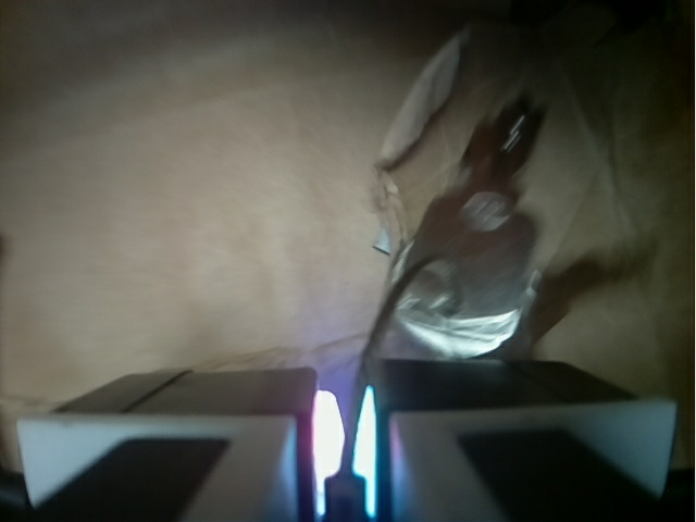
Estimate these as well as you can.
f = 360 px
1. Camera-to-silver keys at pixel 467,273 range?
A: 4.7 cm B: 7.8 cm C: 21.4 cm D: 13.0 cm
B
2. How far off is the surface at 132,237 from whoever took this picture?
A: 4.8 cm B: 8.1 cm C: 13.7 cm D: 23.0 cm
B
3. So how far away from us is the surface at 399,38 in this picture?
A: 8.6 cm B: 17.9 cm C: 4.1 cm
A
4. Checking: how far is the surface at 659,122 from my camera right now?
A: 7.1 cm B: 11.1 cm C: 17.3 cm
A
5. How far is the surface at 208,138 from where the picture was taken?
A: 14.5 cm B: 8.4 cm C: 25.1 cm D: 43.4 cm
B
